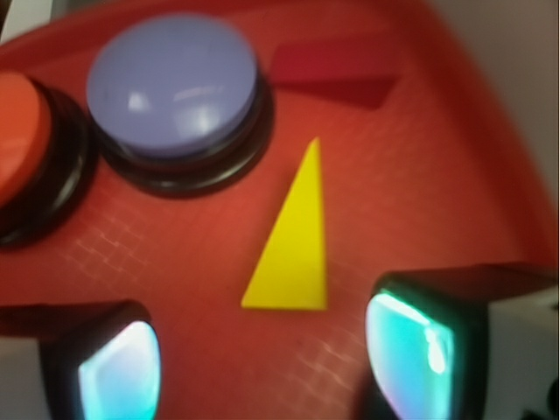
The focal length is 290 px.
The orange button seen at (x=22, y=122) — depth? Tell me briefly.
Answer:
Its depth is about 10.5 centimetres.
Checking: how far is the surface at (x=44, y=292) from my camera right now? Tell me briefly.
Answer:
Around 11.8 centimetres.
Depth reading at the surface at (x=151, y=39)? Tell me briefly.
Answer:
The depth is 11.8 centimetres.
